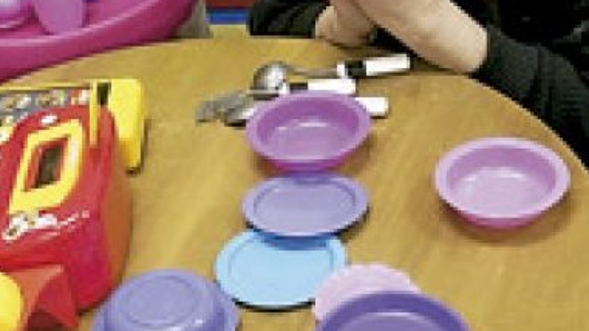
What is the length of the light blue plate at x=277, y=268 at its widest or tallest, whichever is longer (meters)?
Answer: Around 0.120m, longest side.
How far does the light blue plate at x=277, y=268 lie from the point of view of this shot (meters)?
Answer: The light blue plate at x=277, y=268 sits about 1.881m away.
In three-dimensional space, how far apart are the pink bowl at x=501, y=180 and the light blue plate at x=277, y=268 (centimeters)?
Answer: Around 23.8cm, point to point.
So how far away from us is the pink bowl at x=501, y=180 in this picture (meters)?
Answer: Depth: 1.955m.
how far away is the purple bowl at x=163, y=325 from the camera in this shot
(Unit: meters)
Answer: 1.802m from the camera.
